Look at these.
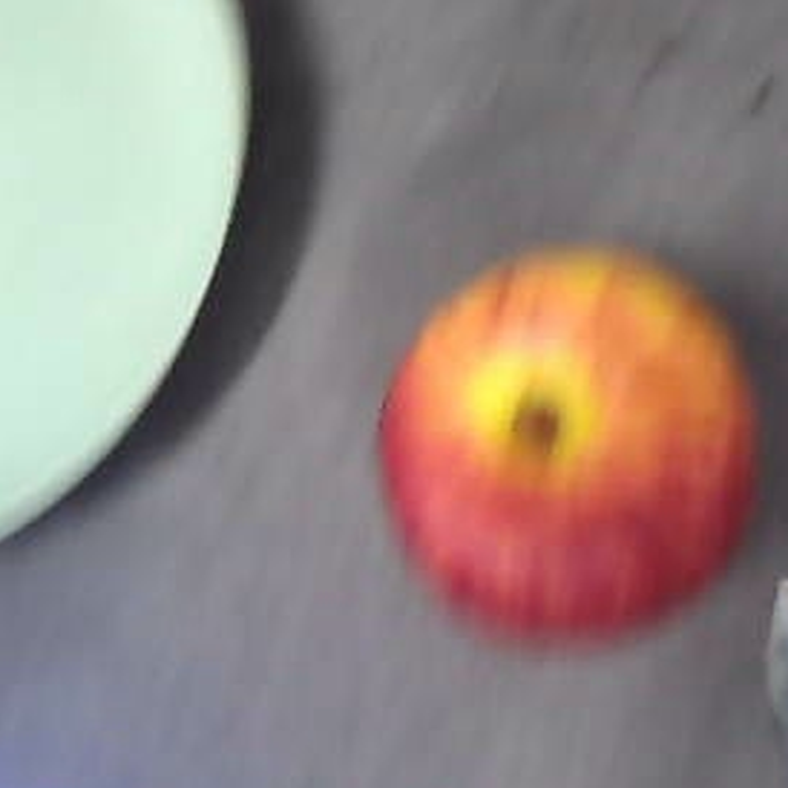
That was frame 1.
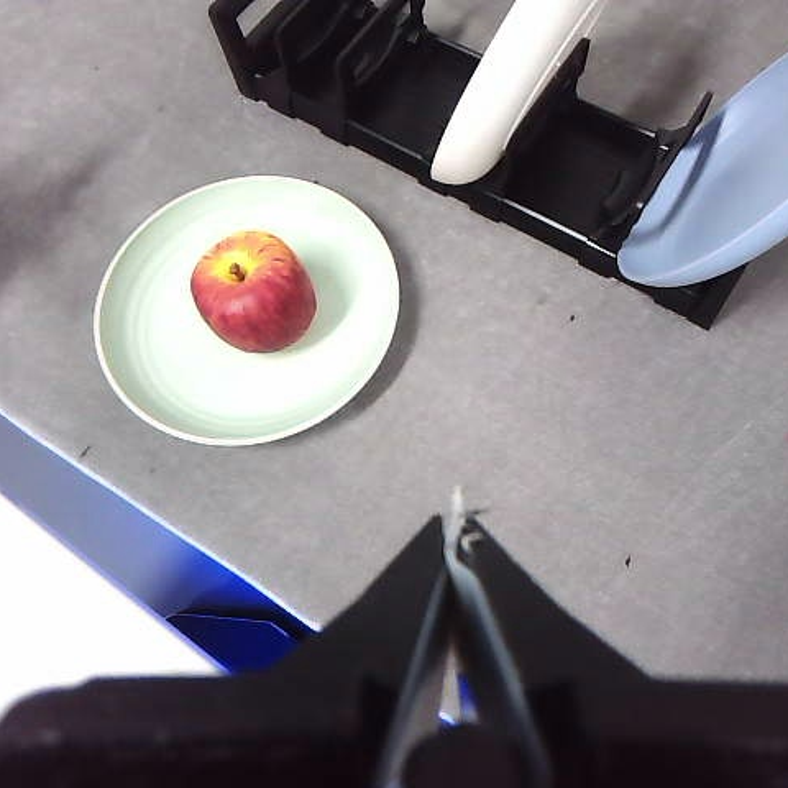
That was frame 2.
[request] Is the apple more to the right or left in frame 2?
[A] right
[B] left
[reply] [B]
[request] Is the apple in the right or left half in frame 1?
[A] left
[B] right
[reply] [B]
